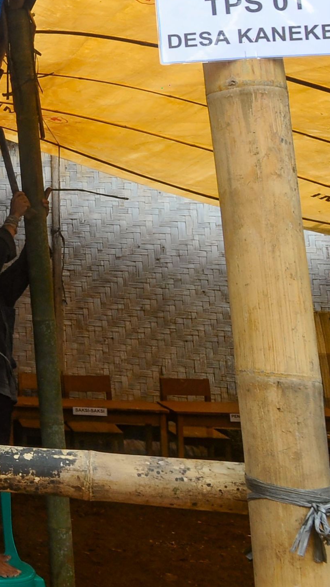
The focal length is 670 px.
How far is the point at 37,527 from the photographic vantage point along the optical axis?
4.13 m

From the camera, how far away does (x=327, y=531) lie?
117cm

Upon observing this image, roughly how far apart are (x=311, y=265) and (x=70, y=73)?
3651mm

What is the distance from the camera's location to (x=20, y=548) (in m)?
3.72

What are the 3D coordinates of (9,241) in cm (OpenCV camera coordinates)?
(-62, -21, 264)

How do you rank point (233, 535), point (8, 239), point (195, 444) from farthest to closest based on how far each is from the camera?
1. point (195, 444)
2. point (233, 535)
3. point (8, 239)

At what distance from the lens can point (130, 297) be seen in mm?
6563

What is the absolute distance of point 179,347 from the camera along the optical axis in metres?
6.58

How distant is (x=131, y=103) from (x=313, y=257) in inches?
133

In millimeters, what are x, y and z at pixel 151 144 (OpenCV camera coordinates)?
(-87, -962, 4313)

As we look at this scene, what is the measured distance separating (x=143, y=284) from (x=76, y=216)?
3.07 ft

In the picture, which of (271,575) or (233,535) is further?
(233,535)

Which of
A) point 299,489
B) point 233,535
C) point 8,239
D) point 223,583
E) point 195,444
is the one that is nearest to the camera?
point 299,489

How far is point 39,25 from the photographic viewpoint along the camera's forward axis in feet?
10.2

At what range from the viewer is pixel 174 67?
3154 millimetres

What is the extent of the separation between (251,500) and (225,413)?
400cm

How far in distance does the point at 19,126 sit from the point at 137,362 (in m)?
4.03

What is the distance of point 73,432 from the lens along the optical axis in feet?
18.0

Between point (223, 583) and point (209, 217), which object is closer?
point (223, 583)

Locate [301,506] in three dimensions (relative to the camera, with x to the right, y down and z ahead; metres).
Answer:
(0.24, 0.38, 1.19)

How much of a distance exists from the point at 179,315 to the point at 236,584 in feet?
11.1

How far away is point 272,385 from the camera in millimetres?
1230

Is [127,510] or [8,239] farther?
[127,510]
